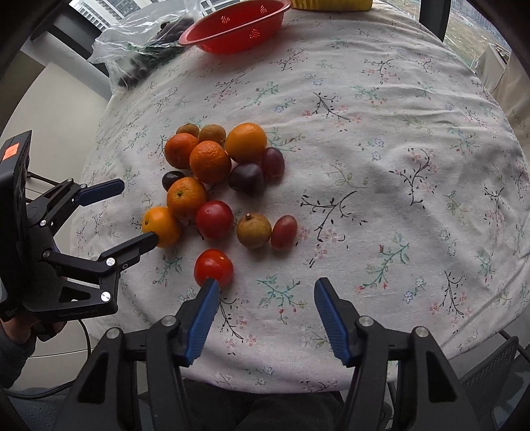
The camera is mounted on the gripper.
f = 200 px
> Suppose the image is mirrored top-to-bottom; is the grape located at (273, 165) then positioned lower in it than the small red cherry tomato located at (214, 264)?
yes
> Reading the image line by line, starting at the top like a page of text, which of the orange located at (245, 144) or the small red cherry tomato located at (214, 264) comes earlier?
the orange
